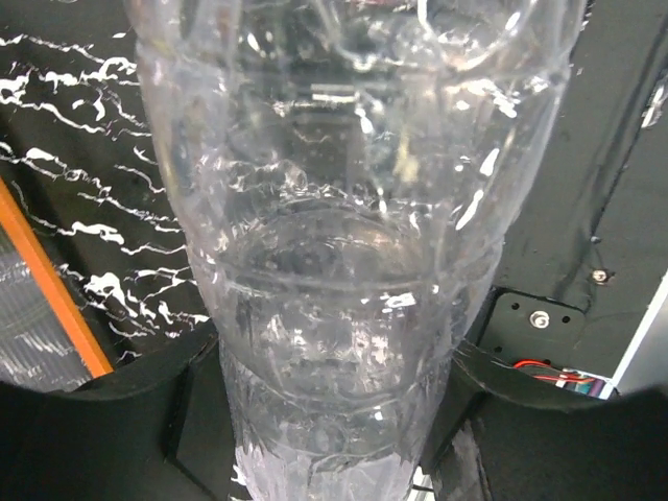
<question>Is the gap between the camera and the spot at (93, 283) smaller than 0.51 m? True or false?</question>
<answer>true</answer>
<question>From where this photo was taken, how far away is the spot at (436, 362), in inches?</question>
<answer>~4 in</answer>
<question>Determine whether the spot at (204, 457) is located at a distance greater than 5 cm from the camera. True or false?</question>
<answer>true</answer>
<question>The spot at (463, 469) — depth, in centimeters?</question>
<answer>~8 cm</answer>
